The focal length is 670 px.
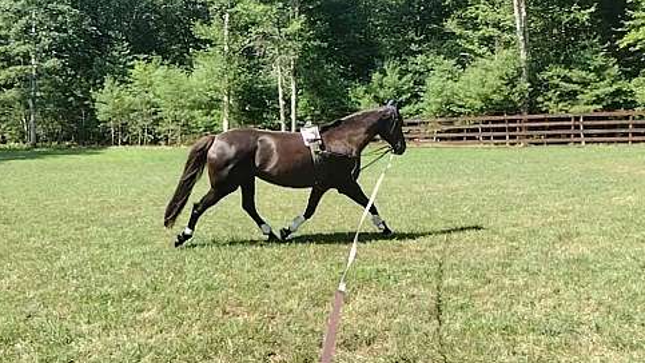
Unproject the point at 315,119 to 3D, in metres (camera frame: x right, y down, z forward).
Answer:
(-0.41, -3.83, 41.37)

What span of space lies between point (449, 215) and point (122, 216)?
562 cm

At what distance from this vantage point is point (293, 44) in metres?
38.7

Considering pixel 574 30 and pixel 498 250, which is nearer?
pixel 498 250

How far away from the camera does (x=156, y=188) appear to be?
16.7 meters

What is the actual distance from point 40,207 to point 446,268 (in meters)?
9.12

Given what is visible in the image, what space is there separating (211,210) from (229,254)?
15.0 feet

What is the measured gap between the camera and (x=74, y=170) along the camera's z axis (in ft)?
78.0

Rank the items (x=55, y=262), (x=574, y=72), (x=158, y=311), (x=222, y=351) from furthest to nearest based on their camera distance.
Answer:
(x=574, y=72) > (x=55, y=262) > (x=158, y=311) > (x=222, y=351)

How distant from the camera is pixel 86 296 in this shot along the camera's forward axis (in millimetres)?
6275

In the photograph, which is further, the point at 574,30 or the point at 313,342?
the point at 574,30

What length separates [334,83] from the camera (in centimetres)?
4159

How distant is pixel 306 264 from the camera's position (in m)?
7.41

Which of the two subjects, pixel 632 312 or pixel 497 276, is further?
pixel 497 276

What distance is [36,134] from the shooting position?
48.1 m

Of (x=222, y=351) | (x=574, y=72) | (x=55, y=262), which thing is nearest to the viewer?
(x=222, y=351)

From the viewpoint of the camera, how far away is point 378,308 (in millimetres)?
5737

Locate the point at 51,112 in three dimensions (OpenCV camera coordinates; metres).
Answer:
(-19.31, -4.90, 47.43)

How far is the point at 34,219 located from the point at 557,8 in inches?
1334

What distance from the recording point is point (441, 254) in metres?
7.90

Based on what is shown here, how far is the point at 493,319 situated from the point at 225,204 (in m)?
8.82

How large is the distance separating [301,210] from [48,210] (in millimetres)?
4833

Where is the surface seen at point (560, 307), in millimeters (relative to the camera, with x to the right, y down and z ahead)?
(1989, 1056, 5683)
